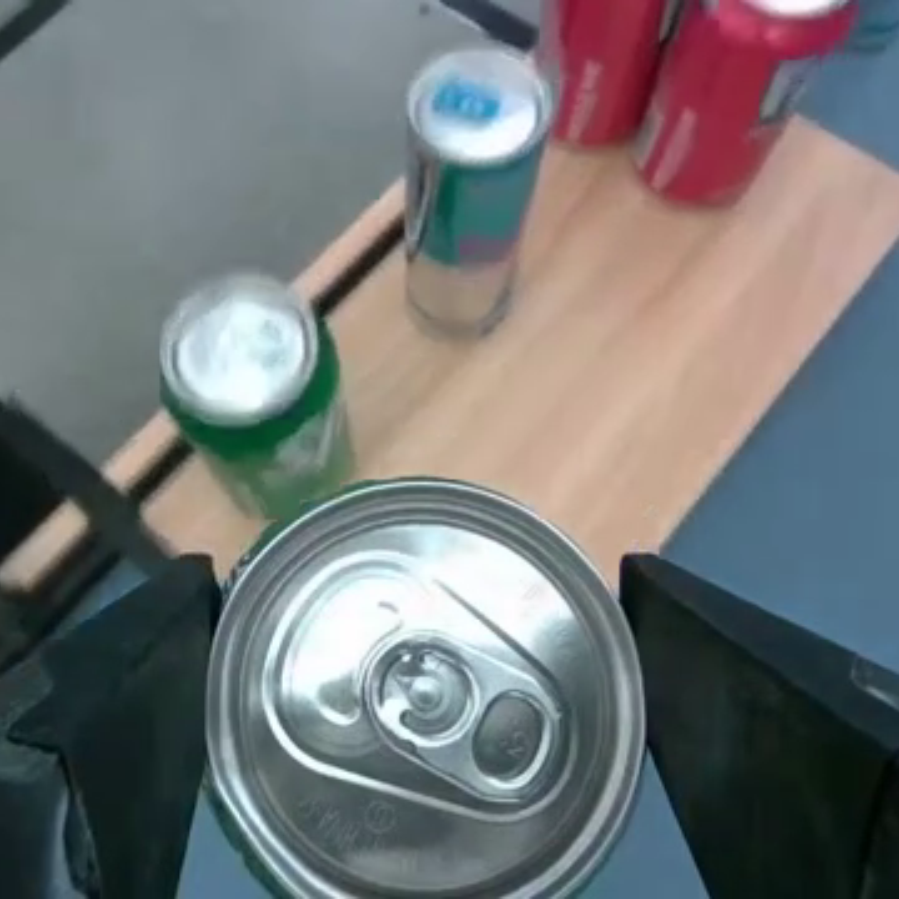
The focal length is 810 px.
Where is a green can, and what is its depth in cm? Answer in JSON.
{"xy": [253, 403], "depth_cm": 26.8}
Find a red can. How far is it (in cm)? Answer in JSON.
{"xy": [747, 51], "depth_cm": 33.3}
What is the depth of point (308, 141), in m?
1.502
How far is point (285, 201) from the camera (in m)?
1.456
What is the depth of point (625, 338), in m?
0.408
